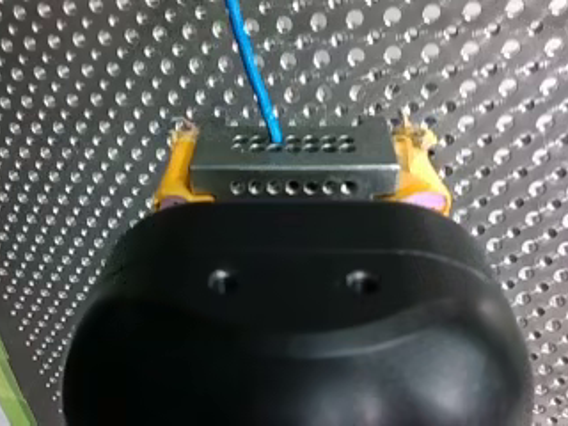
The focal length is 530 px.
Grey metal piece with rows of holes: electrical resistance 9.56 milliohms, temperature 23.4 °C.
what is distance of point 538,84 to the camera 0.283m.
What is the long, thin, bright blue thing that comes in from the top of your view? A cable or cord
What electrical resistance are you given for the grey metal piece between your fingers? 9.56 milliohms
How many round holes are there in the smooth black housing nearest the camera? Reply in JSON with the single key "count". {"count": 2}
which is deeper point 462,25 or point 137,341 Point 462,25.
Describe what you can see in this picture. A black gripper with yellow-covered fingers is on either side of a grey metal piece with rows of holes, with a blue cable touching it, above a shiny perforated metal surface.
